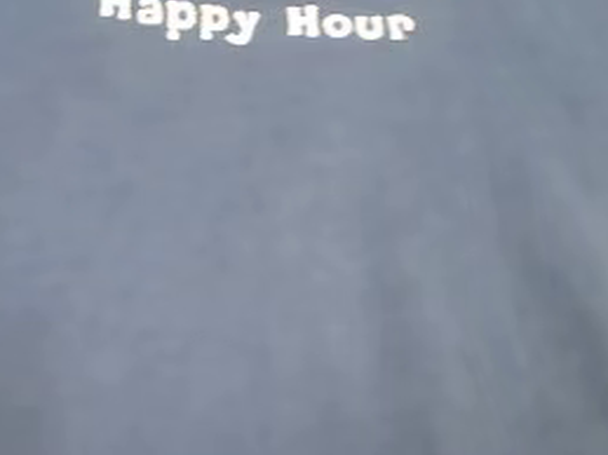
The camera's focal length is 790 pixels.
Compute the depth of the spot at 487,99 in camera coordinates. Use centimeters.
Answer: About 21.4 centimetres
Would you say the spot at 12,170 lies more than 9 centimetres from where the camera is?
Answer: Yep
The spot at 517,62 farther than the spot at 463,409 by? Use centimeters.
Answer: About 3.6 centimetres
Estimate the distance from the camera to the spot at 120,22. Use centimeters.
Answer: About 19.5 centimetres
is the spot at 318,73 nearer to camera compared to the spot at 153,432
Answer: Nope
